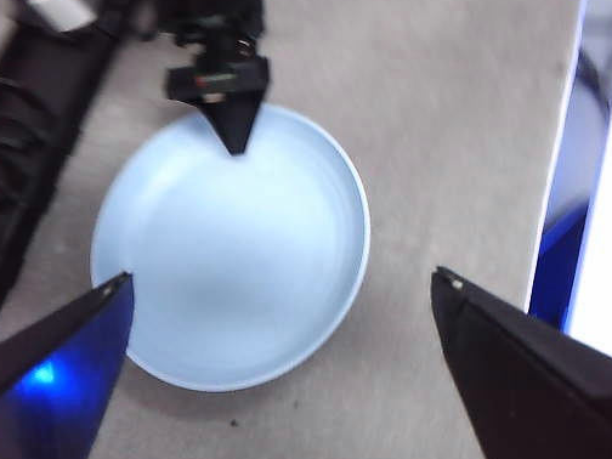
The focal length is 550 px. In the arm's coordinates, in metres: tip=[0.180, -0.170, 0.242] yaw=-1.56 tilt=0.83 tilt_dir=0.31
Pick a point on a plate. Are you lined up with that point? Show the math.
Plate: at (243, 249)
Going straight down, the gripper lands at: (407, 372)
Error right in the image ≈ -0.105 m
Error up in the image ≈ 0.084 m
Image right, in the arm's axes = (cos(yaw), sin(yaw)) = (cos(-1.56), sin(-1.56)) = (0.011, -1.000)
Image up, in the arm's axes = (-sin(yaw), cos(yaw)) = (1.000, 0.011)
Move = error right × image right + error up × image up = -0.105 × (0.011, -1.000) + 0.084 × (1.000, 0.011) = (0.083, 0.106) m
New position = tip + move = (0.180, -0.170) + (0.083, 0.106) = (0.263, -0.064) m
Length of the move = √(0.083² + 0.106²) = 0.135 m
Lined up (within 0.02 m)? 0.135 ≥ 0.02, so no
